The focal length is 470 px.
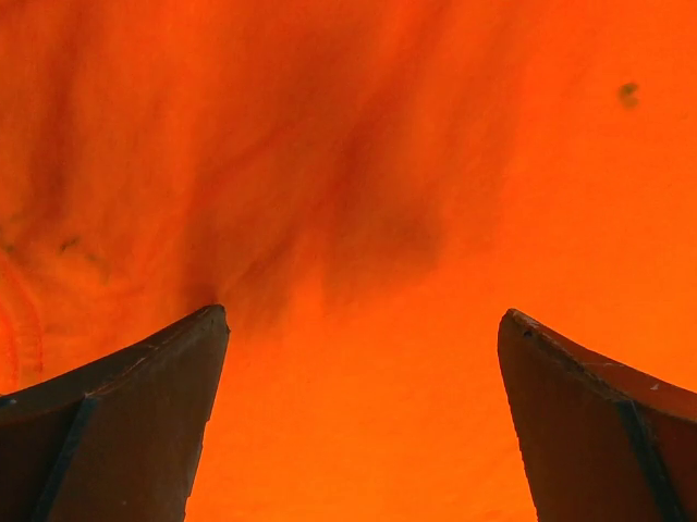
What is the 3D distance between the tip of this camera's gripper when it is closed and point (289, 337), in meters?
0.035

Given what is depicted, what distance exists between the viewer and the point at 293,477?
0.665 feet

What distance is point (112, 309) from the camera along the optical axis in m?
0.153

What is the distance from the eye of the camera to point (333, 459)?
20.4 centimetres

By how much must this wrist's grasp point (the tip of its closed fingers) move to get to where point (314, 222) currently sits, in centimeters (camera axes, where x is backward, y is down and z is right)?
(-0.7, -3.2, -1.4)

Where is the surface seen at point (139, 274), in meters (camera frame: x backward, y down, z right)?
(-0.150, 0.004, -0.066)

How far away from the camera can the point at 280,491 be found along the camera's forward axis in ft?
0.671

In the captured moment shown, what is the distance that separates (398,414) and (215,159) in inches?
5.09

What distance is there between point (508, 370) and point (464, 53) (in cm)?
9.7

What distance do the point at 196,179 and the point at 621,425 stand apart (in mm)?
123

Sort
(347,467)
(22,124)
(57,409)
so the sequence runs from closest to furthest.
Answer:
(57,409) → (22,124) → (347,467)

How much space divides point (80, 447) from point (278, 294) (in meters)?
0.093

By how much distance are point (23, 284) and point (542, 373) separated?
0.489 ft

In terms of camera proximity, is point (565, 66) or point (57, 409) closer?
point (57, 409)

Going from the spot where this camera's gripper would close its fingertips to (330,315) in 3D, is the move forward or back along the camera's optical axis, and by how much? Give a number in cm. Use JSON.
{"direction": "forward", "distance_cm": 2.4}

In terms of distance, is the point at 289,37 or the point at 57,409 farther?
the point at 289,37

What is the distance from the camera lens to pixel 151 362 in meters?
0.100

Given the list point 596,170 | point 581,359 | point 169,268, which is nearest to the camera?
point 581,359

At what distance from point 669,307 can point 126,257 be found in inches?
8.95

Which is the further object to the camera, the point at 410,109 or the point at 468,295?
the point at 468,295

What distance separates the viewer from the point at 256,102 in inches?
5.39

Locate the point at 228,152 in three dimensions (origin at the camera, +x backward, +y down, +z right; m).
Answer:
(-0.141, -0.032, -0.036)

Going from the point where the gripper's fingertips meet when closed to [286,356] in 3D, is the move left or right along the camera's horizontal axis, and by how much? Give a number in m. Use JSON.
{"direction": "left", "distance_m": 0.026}

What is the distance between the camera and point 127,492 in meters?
0.090

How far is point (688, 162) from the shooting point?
0.181m

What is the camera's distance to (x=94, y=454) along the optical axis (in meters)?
0.079

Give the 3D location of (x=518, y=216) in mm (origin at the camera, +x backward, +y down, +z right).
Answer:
(-173, -16, 63)
